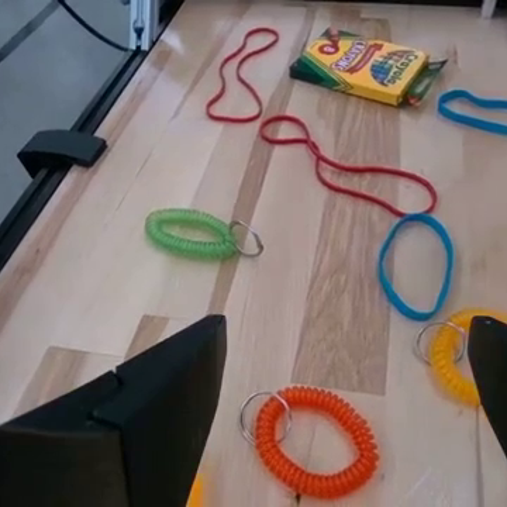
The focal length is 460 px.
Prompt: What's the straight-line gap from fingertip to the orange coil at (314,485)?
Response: 4.5 inches.

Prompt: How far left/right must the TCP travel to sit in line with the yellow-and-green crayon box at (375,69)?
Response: 1.8 inches to the right.

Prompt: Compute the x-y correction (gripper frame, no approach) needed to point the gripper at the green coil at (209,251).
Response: 2.6 inches to the left, then 1.5 inches down.

